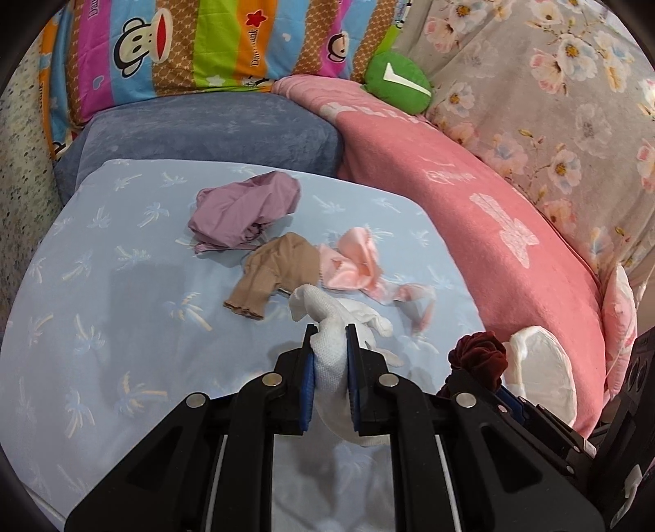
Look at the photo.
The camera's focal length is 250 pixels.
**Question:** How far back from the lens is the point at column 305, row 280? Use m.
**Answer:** Roughly 0.253 m.

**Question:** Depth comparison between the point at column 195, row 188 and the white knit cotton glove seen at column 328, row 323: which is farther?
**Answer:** The point at column 195, row 188 is deeper.

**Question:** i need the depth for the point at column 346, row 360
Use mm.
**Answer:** It's roughly 100 mm from the lens.

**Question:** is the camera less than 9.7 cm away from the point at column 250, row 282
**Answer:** No

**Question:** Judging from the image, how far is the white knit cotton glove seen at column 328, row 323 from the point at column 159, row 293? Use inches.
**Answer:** Around 7.6 in, point to point.

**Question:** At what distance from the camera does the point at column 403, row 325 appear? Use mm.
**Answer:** Approximately 283 mm.

